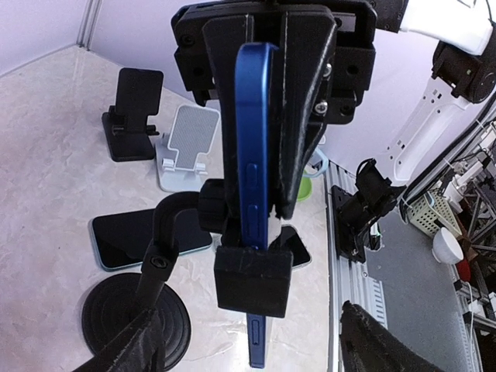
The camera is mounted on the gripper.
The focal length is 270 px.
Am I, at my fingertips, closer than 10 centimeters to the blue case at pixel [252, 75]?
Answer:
yes
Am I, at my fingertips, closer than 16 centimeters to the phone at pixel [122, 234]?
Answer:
no
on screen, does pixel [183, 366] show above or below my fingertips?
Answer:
below
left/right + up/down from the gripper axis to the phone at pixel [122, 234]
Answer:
left 14.9 centimeters, then down 9.4 centimeters
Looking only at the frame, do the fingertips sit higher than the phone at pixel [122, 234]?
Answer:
no
